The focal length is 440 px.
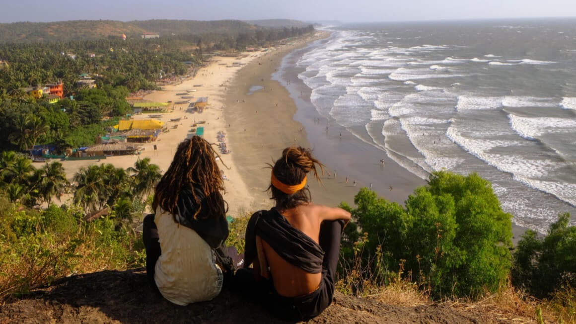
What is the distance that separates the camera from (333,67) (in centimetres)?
5950

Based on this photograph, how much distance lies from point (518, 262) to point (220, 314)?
8577 mm

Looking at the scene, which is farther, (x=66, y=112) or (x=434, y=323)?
(x=66, y=112)

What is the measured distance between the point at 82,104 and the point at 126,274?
3267 centimetres

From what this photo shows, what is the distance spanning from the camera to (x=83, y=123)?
3097 cm

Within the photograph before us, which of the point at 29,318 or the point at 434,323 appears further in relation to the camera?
the point at 434,323

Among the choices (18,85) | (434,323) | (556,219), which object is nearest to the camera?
(434,323)

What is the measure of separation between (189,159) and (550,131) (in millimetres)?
27074

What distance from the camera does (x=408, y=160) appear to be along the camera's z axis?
71.0 feet

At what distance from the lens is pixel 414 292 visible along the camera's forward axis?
3795 millimetres

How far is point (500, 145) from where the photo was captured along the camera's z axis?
22797mm

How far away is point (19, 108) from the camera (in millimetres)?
28953

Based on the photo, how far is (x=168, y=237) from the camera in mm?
2725

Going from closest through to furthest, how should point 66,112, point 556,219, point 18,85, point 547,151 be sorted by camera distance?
point 556,219 < point 547,151 < point 66,112 < point 18,85

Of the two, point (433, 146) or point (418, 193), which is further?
point (433, 146)

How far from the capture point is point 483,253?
26.7ft

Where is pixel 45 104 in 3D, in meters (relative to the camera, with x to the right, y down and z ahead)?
(-17.79, -4.21, 32.09)

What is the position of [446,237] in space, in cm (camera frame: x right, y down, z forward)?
(285, 136, 787)

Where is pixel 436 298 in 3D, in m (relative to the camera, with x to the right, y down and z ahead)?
(2.19, 2.02, 6.46)

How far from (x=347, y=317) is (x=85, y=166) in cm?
2323

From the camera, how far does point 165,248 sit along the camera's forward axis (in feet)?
9.08

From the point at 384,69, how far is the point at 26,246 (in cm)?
5413

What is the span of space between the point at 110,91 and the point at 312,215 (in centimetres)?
4046
